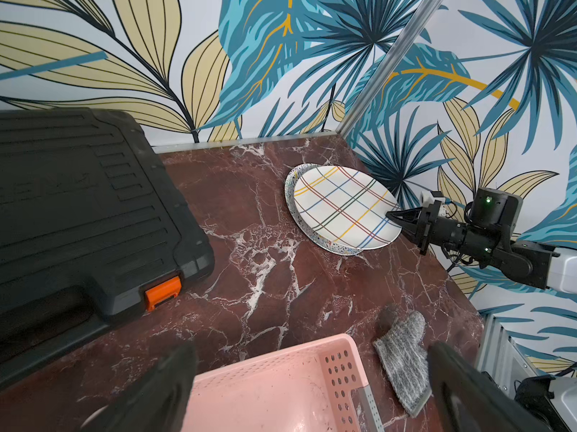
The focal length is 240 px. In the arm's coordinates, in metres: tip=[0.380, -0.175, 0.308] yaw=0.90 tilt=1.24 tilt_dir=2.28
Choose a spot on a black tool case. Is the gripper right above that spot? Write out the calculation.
Black tool case: at (86, 242)
Spot straight below the gripper: (188, 412)
Offset right in the picture ≈ -0.155 m
Offset up in the picture ≈ 0.125 m
Picture right, in the arm's axes = (cos(yaw), sin(yaw)) = (cos(0.90), sin(0.90)) = (0.622, 0.783)
Picture up, in the arm's axes = (-sin(yaw), cos(yaw)) = (-0.783, 0.622)
Move = offset right · picture right + offset up · picture up = -0.155 · (0.622, 0.783) + 0.125 · (-0.783, 0.622) = (-0.194, -0.044) m
Goal = tip + move = (0.380, -0.175) + (-0.194, -0.044) = (0.186, -0.219) m
Distance to move = √((-0.194)² + (-0.044)²) = 0.199 m
Lined up (within 0.02 m)? 0.199 ≥ 0.02, so no
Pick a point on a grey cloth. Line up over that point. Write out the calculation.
Grey cloth: at (401, 353)
Spot straight below the gripper: (188, 412)
Offset right in the picture ≈ 0.332 m
Offset up in the picture ≈ 0.090 m
Picture right, in the arm's axes = (cos(yaw), sin(yaw)) = (cos(0.90), sin(0.90)) = (0.622, 0.783)
Picture up, in the arm's axes = (-sin(yaw), cos(yaw)) = (-0.783, 0.622)
Move = offset right · picture right + offset up · picture up = 0.332 · (0.622, 0.783) + 0.090 · (-0.783, 0.622) = (0.136, 0.316) m
Goal = tip + move = (0.380, -0.175) + (0.136, 0.316) = (0.516, 0.141) m
Distance to move = √(0.136² + 0.316²) = 0.344 m
Already lined up (within 0.02 m)? 0.344 ≥ 0.02, so no
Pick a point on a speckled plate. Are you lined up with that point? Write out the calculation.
Speckled plate: at (331, 246)
Spot straight below the gripper: (188, 412)
Offset right in the picture ≈ 0.206 m
Offset up in the picture ≈ 0.277 m
Picture right, in the arm's axes = (cos(yaw), sin(yaw)) = (cos(0.90), sin(0.90)) = (0.622, 0.783)
Picture up, in the arm's axes = (-sin(yaw), cos(yaw)) = (-0.783, 0.622)
Move = offset right · picture right + offset up · picture up = 0.206 · (0.622, 0.783) + 0.277 · (-0.783, 0.622) = (-0.089, 0.334) m
Goal = tip + move = (0.380, -0.175) + (-0.089, 0.334) = (0.291, 0.159) m
Distance to move = √((-0.089)² + 0.334²) = 0.346 m
Lined up (within 0.02 m)? 0.346 ≥ 0.02, so no
